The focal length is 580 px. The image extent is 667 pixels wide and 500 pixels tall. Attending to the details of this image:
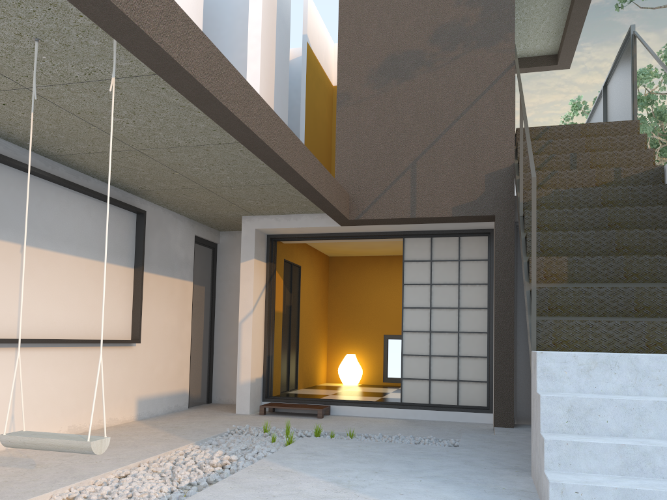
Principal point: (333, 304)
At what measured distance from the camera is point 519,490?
3.03 meters

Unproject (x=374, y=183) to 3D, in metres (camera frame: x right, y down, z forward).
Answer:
(0.41, -1.20, 5.74)

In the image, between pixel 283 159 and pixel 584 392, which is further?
pixel 283 159

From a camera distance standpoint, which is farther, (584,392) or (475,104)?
(475,104)

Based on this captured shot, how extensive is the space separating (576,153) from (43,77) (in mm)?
4191

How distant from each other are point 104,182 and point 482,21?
3887 mm

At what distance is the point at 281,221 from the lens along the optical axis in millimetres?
6300

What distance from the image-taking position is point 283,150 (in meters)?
3.88

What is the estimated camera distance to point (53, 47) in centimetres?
273

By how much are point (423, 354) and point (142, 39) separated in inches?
181

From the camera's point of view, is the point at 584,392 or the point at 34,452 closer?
the point at 584,392

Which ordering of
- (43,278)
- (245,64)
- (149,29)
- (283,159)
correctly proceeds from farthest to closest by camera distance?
(245,64) > (43,278) > (283,159) > (149,29)

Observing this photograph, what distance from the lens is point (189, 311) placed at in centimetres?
661

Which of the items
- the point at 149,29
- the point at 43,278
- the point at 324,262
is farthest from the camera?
the point at 324,262

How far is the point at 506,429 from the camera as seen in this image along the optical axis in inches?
204

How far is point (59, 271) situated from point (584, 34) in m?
17.3

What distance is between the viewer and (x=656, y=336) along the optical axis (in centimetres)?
325

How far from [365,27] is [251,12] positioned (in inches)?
60.1

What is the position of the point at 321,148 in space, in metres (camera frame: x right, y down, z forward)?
(-0.19, -2.42, 8.94)

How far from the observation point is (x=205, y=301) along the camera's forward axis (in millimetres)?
7111

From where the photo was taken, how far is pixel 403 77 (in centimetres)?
574

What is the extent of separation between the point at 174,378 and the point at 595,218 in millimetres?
4456

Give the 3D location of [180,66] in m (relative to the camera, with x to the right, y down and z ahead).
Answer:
(-0.69, -1.07, 2.58)
